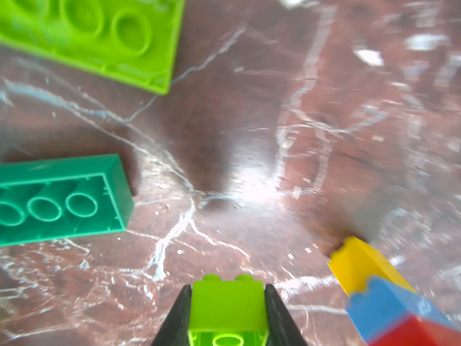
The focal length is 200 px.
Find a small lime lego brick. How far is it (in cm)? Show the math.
Location: (229, 323)
Edges: (190, 316), (266, 316)
Apparent size = 266 - 190 = 76 px
Actual size ~ 2.9 cm
Distance = focal length * actual size / apparent size = 200 * 2.9 / 76 = 7.6 cm
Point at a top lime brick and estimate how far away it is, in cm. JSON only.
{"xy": [115, 37], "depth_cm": 7.5}
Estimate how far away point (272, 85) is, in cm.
10.3
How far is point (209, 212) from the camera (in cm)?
13.5
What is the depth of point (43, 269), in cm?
13.7
